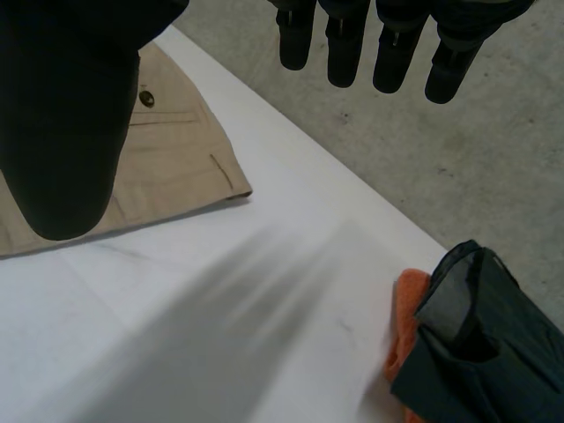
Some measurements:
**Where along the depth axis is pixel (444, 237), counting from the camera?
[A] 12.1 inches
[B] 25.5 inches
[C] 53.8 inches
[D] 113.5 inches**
B

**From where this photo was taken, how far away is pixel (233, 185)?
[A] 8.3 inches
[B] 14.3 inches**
B

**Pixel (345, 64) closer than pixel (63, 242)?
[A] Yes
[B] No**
A

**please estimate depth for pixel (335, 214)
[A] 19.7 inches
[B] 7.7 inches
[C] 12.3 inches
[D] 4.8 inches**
A

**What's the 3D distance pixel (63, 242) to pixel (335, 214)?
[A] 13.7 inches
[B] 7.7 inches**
A

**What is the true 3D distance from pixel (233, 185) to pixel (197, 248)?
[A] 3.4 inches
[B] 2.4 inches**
A

